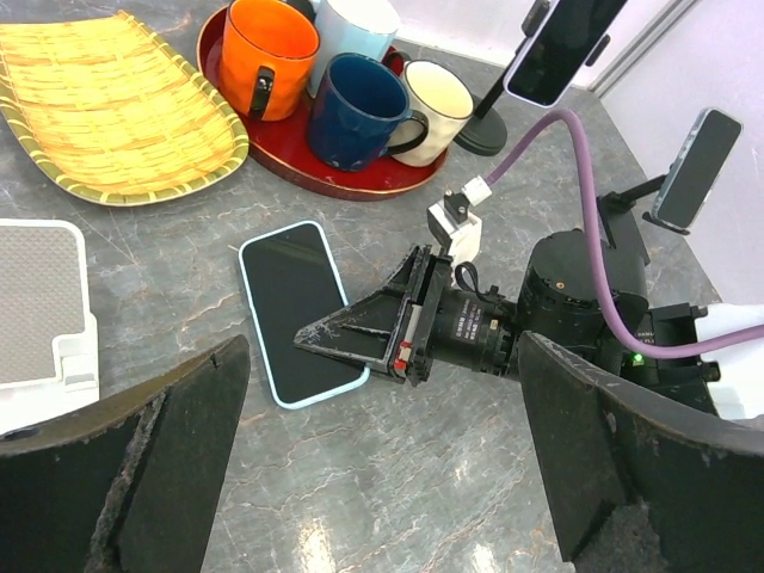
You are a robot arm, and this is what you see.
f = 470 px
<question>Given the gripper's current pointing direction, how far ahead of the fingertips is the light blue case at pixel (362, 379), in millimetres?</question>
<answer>The axial distance from the jaws to the light blue case at pixel (362, 379) is 109 millimetres.</answer>
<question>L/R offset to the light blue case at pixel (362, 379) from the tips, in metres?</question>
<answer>The lateral offset of the light blue case at pixel (362, 379) from the gripper fingertips is 0.020 metres to the left.</answer>
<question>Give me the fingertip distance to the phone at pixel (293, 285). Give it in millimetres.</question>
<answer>Distance from the claw tips to the phone at pixel (293, 285) is estimated at 266 millimetres.</answer>
